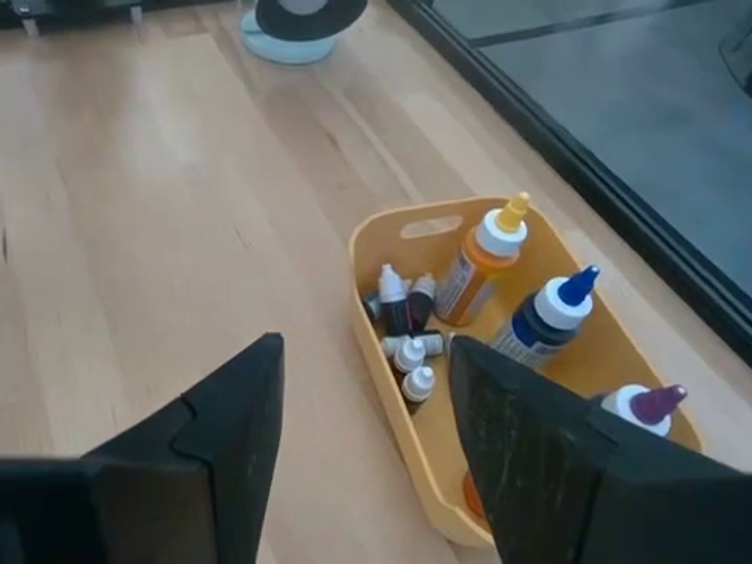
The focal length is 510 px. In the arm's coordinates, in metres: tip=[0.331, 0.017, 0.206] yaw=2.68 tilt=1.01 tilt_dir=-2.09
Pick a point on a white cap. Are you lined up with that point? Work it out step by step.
White cap: at (417, 384)
Spot straight below the gripper: (301, 548)
Gap right in the picture ≈ 0.065 m
Gap up in the picture ≈ 0.081 m
Picture right, in the arm's axes = (cos(yaw), sin(yaw)) = (cos(2.68), sin(2.68)) = (-0.895, 0.445)
Picture up, in the arm's axes = (-sin(yaw), cos(yaw)) = (-0.445, -0.895)
Move = gap right × picture right + gap up × picture up = 0.065 × (-0.895, 0.445) + 0.081 × (-0.445, -0.895) = (-0.094, -0.044) m
New position = tip + move = (0.331, 0.017) + (-0.094, -0.044) = (0.237, -0.027) m
Length of the move = √((-0.094)² + (-0.044)²) = 0.104 m
Lined up (within 0.02 m)? 0.104 ≥ 0.02, so no
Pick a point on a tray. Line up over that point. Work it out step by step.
Tray: at (406, 237)
Spot straight below the gripper: (301, 548)
Gap right in the picture ≈ 0.065 m
Gap up in the picture ≈ 0.183 m
Picture right, in the arm's axes = (cos(yaw), sin(yaw)) = (cos(2.68), sin(2.68)) = (-0.895, 0.445)
Picture up, in the arm's axes = (-sin(yaw), cos(yaw)) = (-0.445, -0.895)
Move = gap right × picture right + gap up × picture up = 0.065 × (-0.895, 0.445) + 0.183 × (-0.445, -0.895) = (-0.140, -0.135) m
New position = tip + move = (0.331, 0.017) + (-0.140, -0.135) = (0.191, -0.118) m
Length of the move = √((-0.140)² + (-0.135)²) = 0.194 m
Already lined up (within 0.02 m)? 0.194 ≥ 0.02, so no
